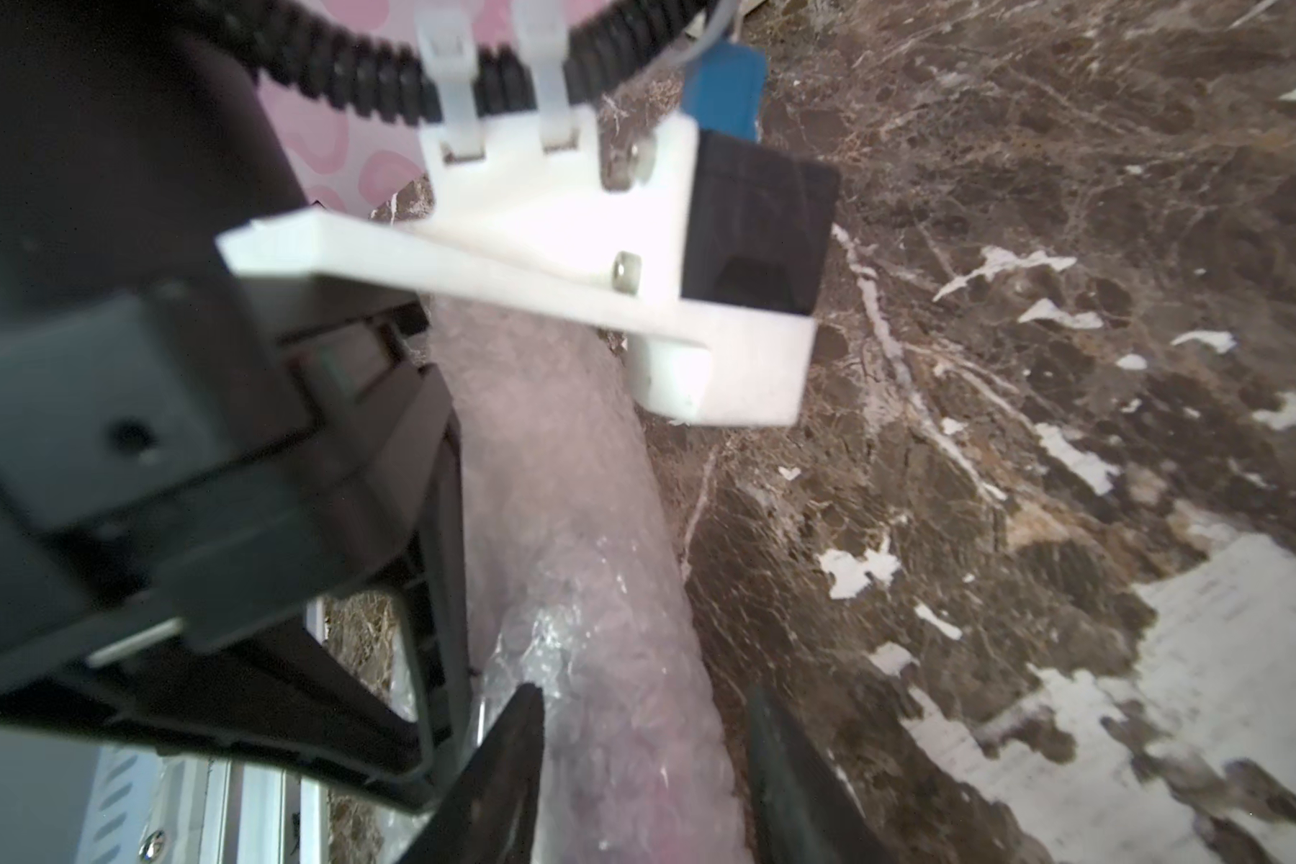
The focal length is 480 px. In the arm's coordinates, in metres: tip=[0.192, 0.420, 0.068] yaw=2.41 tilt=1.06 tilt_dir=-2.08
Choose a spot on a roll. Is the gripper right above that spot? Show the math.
Roll: at (590, 600)
Spot straight below the gripper: (655, 712)
Offset right in the image: about -0.014 m
Offset up in the image: about 0.022 m
Image right, in the arm's axes = (cos(yaw), sin(yaw)) = (cos(2.41), sin(2.41)) = (-0.744, 0.668)
Image up, in the arm's axes = (-sin(yaw), cos(yaw)) = (-0.668, -0.744)
Move = offset right * image right + offset up * image up = -0.014 * (-0.744, 0.668) + 0.022 * (-0.668, -0.744) = (-0.004, -0.026) m
Goal = tip + move = (0.192, 0.420) + (-0.004, -0.026) = (0.188, 0.394) m
Distance to move = sqrt((-0.004)^2 + (-0.026)^2) = 0.026 m
Lined up (within 0.02 m)? 0.026 >= 0.02, so no
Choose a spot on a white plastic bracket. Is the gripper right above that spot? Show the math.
White plastic bracket: at (553, 246)
Spot straight below the gripper: (655, 712)
Offset right in the image: about 0.006 m, ignoring height (the point only appears left of the landing spot because of the viewpoint)
Offset up in the image: about 0.063 m
Image right, in the arm's axes = (cos(yaw), sin(yaw)) = (cos(2.41), sin(2.41)) = (-0.744, 0.668)
Image up, in the arm's axes = (-sin(yaw), cos(yaw)) = (-0.668, -0.744)
Move = offset right * image right + offset up * image up = 0.006 * (-0.744, 0.668) + 0.063 * (-0.668, -0.744) = (-0.047, -0.043) m
Goal = tip + move = (0.192, 0.420) + (-0.047, -0.043) = (0.145, 0.377) m
Distance to move = sqrt((-0.047)^2 + (-0.043)^2) = 0.064 m
Lined up (within 0.02 m)? 0.064 >= 0.02, so no
